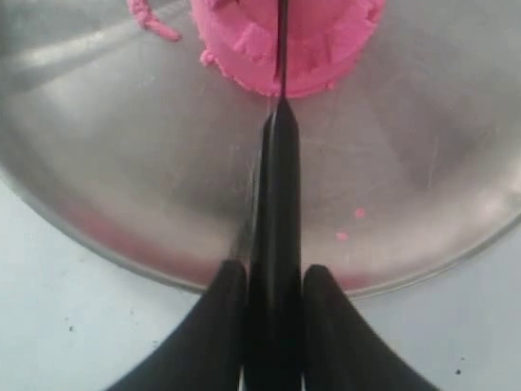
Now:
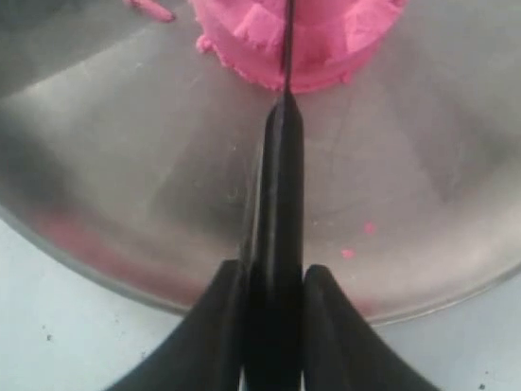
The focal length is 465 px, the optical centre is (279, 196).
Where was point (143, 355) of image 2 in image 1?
[155, 344]
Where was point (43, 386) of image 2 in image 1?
[65, 372]
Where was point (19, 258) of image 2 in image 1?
[45, 258]
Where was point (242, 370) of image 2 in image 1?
on the gripper
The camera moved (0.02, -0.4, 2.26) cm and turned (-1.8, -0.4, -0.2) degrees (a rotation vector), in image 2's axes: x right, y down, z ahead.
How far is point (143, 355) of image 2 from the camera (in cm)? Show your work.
Same point in image 1: (155, 344)
Lens distortion: small
Corrected for the turn = (155, 344) rotated by (1.8, 0.4, 0.2) degrees = (159, 327)
Shift in y = 327 - 355 = -28 px
Pixels from centre = 327 - 196 = 131 px
Depth = (focal length * move down - pixels from centre * move ahead) / shift = (465 * (-0.4) - 131 * 2.26) / (-28) = (-186 - 296.06) / (-28) = -482.06 / (-28) = 17.2 cm
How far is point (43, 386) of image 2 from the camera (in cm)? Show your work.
Same point in image 1: (65, 372)
Lens distortion: small
Corrected for the turn = (65, 372) rotated by (1.8, 0.4, 0.2) degrees = (71, 354)
Shift in y = 354 - 386 = -32 px
Pixels from centre = 354 - 196 = 158 px
Depth = (focal length * move down - pixels from centre * move ahead) / shift = (465 * (-0.4) - 158 * 2.26) / (-32) = (-186 - 357.08) / (-32) = -543.08 / (-32) = 17.0 cm
